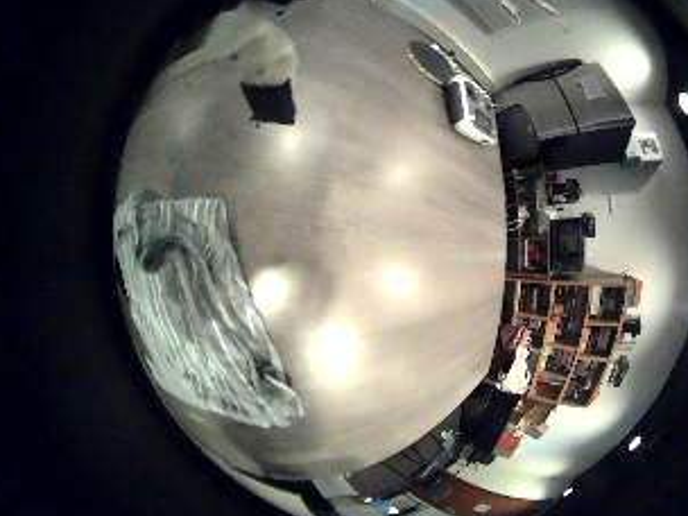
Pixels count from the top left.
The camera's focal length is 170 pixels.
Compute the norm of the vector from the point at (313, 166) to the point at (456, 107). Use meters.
Around 0.314 m.
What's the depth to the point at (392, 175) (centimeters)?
About 20.9 cm from the camera.
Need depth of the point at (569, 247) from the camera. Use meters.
It's 0.653 m away.
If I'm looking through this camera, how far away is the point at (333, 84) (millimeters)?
Depth: 170 mm.
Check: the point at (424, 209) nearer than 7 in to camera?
No.
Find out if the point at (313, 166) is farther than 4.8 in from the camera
Yes.
